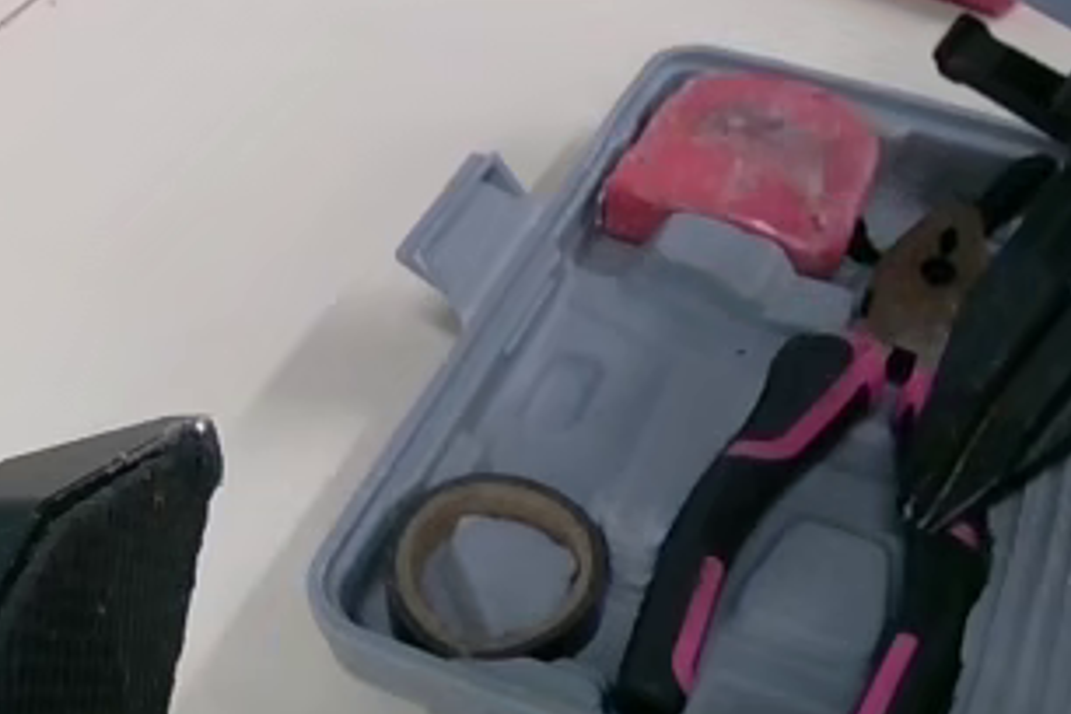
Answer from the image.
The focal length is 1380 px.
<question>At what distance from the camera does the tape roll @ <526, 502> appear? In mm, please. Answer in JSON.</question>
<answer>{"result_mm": 273}</answer>
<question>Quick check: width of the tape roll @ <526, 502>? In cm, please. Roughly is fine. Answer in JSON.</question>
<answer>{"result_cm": 4}</answer>
